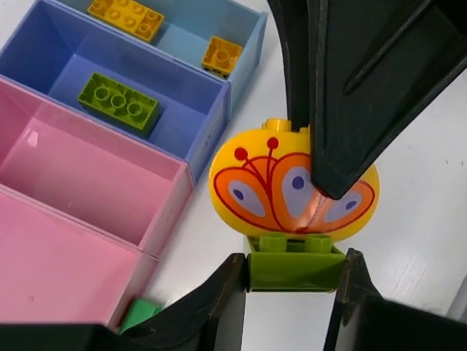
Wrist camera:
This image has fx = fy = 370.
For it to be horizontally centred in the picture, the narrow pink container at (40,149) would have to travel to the right.
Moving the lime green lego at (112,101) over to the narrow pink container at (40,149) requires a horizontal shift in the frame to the left.
